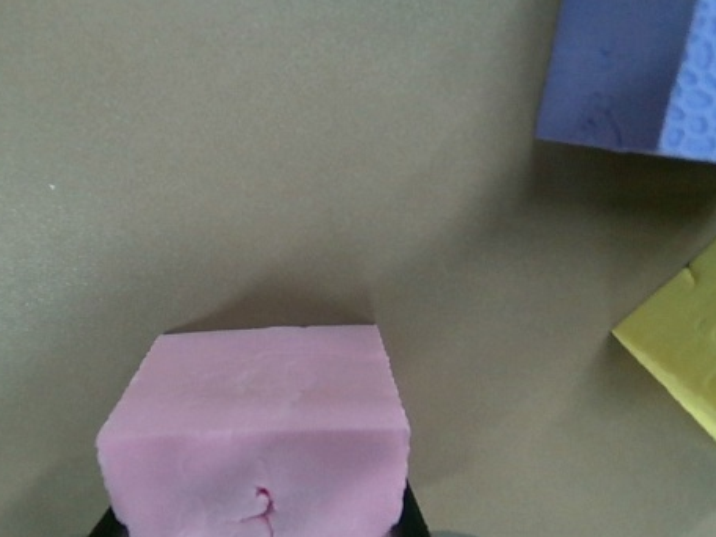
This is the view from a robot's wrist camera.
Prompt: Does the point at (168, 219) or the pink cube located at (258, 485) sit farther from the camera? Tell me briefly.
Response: The point at (168, 219) is further.

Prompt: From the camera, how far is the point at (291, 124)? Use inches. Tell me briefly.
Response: 6.4 inches, roughly.

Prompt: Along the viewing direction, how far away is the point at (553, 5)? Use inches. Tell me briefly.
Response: Estimated at 6.3 inches.

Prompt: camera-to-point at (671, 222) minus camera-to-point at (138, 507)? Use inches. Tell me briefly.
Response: The point at (671, 222) is farther by 2.2 inches.

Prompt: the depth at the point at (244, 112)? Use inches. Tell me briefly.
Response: Looks like 6.3 inches.

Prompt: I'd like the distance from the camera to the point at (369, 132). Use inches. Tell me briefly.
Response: Somewhere near 6.4 inches.

